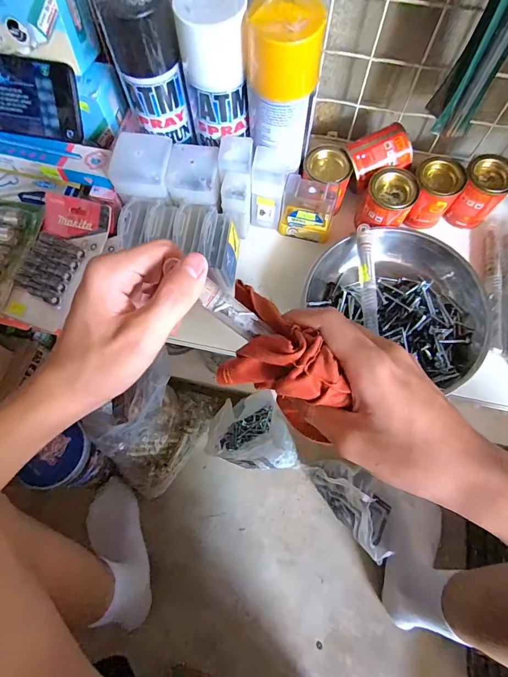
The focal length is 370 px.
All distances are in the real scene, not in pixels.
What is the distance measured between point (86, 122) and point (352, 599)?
0.82m

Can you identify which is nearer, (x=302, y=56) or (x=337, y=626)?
(x=302, y=56)

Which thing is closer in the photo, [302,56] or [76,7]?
[302,56]

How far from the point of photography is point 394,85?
42.9 centimetres

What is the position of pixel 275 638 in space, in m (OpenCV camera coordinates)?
(0.036, 0.511, 0.626)

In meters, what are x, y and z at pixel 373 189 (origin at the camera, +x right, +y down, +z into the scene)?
(0.135, -0.168, 0.417)

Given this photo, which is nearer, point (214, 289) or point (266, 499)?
point (214, 289)

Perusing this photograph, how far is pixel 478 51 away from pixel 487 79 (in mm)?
27

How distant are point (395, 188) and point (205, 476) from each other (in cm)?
58.6

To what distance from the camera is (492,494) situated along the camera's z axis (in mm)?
196

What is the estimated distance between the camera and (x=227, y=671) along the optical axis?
60.6 centimetres

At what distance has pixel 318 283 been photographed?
441 millimetres

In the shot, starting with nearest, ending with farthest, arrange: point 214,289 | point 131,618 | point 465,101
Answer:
point 214,289, point 465,101, point 131,618

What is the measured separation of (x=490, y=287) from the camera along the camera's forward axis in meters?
0.43

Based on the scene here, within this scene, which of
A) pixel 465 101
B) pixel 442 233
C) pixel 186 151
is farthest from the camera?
pixel 442 233

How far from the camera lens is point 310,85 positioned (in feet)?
1.12

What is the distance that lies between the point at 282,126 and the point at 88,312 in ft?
0.92

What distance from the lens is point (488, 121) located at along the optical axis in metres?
0.43

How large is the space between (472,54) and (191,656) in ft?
2.86

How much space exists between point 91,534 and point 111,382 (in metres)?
0.56

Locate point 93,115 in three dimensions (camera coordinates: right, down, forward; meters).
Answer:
(-0.186, -0.259, 0.427)

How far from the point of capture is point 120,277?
219mm

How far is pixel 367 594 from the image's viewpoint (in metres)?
0.64
